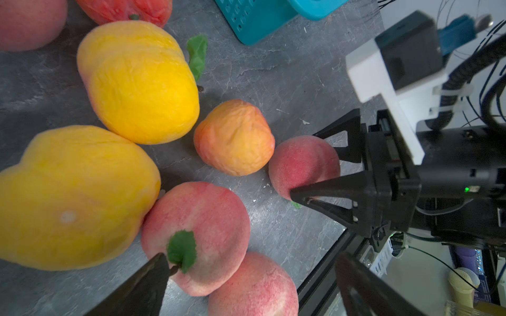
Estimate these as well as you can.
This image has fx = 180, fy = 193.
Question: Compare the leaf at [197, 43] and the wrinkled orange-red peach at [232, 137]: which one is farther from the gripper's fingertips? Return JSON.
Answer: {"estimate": "leaf"}

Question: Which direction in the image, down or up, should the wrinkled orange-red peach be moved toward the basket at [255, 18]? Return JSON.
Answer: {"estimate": "up"}

